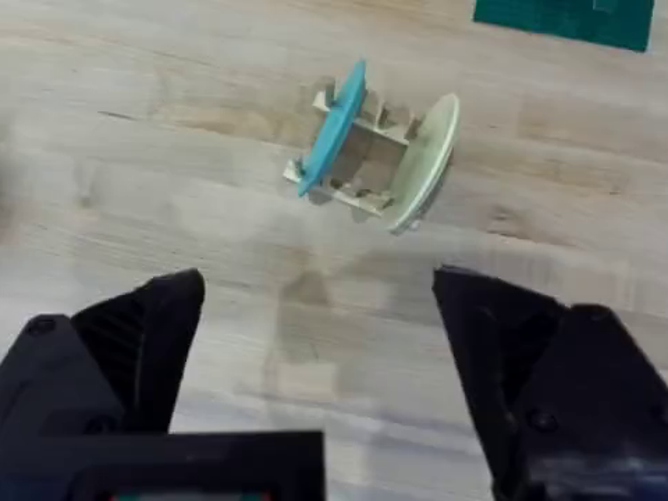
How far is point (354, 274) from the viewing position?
0.46 m

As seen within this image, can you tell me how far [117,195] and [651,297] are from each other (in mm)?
487

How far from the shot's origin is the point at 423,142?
1.322 ft

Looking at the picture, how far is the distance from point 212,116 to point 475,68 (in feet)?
0.81

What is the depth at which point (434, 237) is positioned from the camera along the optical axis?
46.1 cm

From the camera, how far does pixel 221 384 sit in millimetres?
448

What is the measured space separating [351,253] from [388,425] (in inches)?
6.04

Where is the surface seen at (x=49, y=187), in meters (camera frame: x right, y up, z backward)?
(-0.259, 0.058, -0.454)

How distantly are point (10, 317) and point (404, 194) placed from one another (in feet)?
1.19

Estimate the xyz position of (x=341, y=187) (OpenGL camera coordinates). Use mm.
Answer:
(7, 56, -448)

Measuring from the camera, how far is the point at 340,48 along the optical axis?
469mm

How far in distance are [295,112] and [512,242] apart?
9.02 inches

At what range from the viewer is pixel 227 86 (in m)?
0.46

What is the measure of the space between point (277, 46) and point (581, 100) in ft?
0.93

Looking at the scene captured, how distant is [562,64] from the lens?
0.47m

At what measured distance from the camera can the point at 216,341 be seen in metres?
0.45

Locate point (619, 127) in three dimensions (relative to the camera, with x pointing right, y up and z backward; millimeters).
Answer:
(260, 112, -471)

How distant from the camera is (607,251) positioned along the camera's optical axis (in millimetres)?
464
